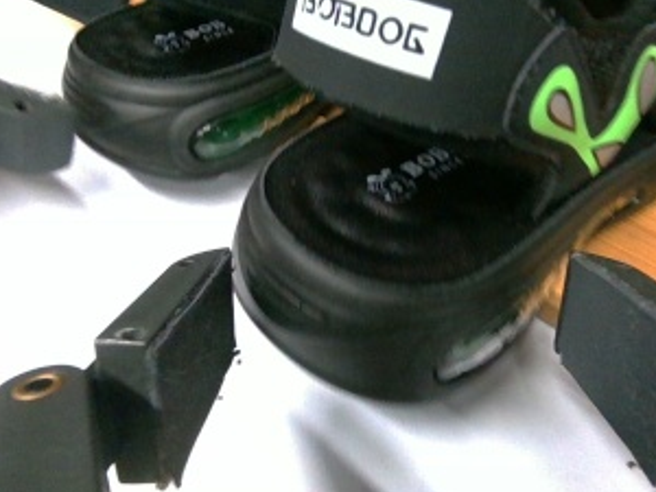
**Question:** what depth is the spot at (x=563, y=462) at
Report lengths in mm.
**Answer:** 109 mm

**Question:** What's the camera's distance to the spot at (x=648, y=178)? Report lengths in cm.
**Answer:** 13.0 cm

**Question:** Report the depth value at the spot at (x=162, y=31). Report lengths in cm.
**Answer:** 15.7 cm

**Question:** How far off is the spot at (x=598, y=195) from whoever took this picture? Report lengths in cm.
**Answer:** 11.6 cm

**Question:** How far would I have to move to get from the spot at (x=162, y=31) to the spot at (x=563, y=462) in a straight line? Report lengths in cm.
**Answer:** 17.0 cm

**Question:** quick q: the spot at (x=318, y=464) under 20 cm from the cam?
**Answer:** yes

